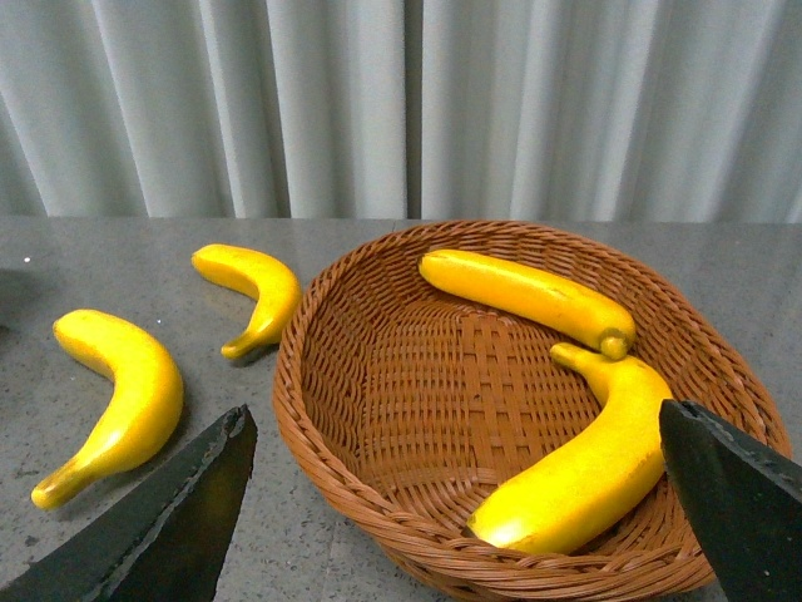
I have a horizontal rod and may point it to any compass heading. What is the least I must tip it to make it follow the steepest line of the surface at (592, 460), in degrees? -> 3 degrees
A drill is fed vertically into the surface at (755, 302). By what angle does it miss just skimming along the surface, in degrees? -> 90 degrees
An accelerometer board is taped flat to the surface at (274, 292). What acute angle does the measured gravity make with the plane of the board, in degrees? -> 78 degrees
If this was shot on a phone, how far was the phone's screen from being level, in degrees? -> 61 degrees
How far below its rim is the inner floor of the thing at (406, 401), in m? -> 0.056 m
